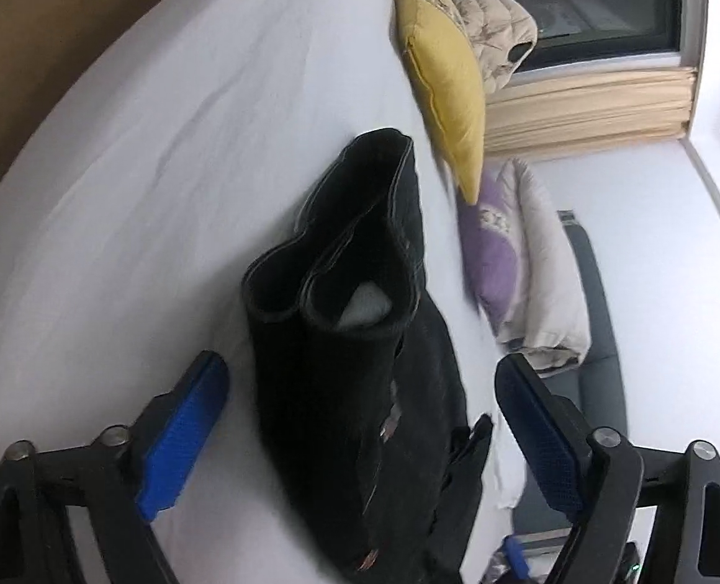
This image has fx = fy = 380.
Q1. From where this photo was taken, how far away is point [517, 298]? Reply in plain English.
A1. Point [517, 298] is at a depth of 4.9 feet.

Q2. What distance separates point [593, 283] from point [581, 230]? Reply in plain English.
A2. The real-world distance between point [593, 283] and point [581, 230] is approximately 1.2 feet.

Q3. Quick one: depth of point [277, 235]? Reply in plain English.
A3. The estimated depth of point [277, 235] from the camera is 0.5 feet.

